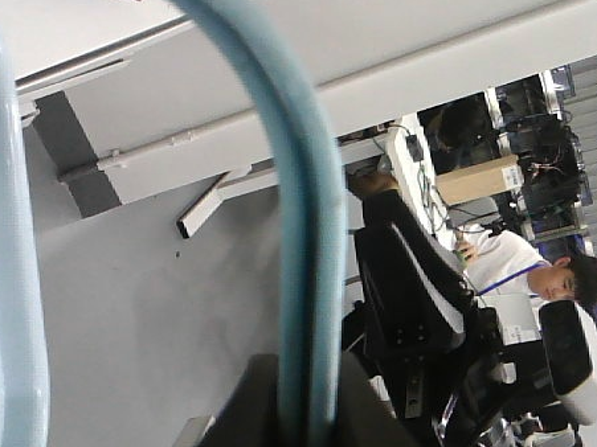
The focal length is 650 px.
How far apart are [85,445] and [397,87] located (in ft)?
3.294

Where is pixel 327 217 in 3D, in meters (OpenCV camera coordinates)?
(0.004, -0.001, 0.087)

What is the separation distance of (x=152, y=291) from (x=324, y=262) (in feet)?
5.721

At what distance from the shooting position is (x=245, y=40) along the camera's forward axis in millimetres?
82

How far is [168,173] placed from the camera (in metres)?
1.482

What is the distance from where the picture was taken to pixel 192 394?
72.66 inches

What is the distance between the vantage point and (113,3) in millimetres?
626

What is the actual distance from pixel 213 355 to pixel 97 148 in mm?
790

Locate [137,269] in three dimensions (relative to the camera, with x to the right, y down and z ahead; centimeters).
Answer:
(-42.6, 12.1, 173.3)

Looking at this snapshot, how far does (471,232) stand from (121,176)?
1.357m

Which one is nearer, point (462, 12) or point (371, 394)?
point (371, 394)

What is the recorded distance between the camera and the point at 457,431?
1.255 ft

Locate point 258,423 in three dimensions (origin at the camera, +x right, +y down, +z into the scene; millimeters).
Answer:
(-5, 26, 85)

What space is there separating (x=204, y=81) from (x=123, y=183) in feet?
1.055

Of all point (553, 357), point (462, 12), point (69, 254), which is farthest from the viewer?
point (69, 254)

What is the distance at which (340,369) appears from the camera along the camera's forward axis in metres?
0.099

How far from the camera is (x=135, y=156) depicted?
4.842 ft

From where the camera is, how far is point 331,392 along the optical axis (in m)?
0.091

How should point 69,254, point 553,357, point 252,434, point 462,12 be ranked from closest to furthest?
point 252,434 < point 553,357 < point 462,12 < point 69,254

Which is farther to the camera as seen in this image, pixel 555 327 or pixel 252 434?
pixel 555 327

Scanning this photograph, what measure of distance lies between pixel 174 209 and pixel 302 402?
1907 mm

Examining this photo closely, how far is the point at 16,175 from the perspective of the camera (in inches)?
9.77

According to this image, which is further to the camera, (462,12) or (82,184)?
(82,184)
